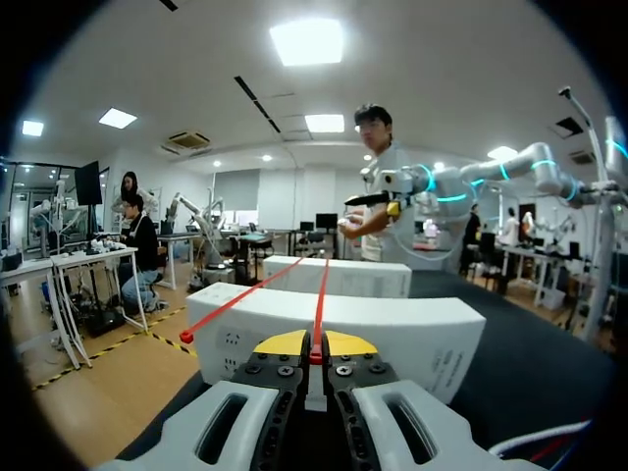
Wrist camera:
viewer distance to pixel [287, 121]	2.9m
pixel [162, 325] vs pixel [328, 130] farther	pixel [328, 130]
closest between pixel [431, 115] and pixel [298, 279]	pixel [298, 279]
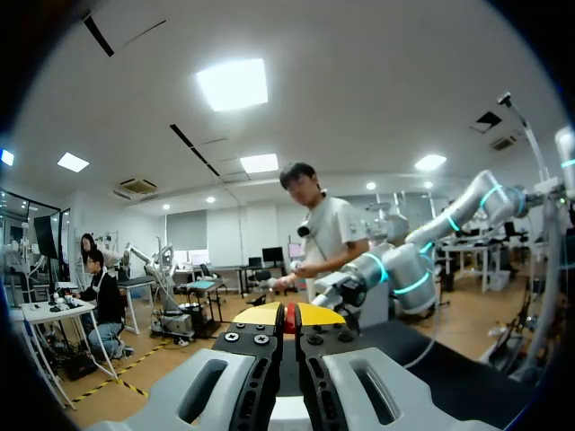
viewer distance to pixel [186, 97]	1.3m
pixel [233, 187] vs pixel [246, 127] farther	pixel [233, 187]
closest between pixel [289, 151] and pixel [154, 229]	pixel [289, 151]
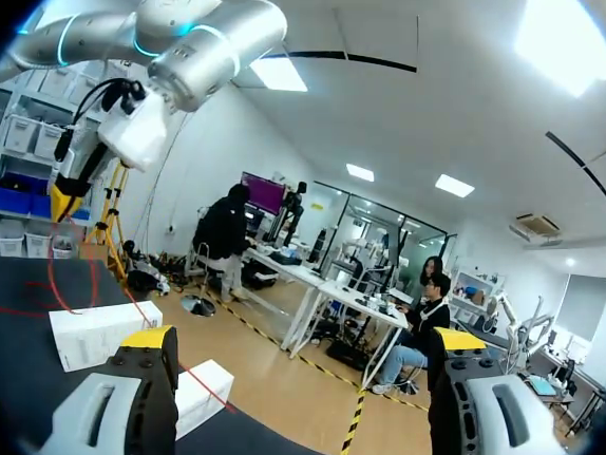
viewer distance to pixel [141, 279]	1.5m
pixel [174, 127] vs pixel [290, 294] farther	pixel [290, 294]
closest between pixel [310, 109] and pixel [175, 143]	pixel [175, 143]
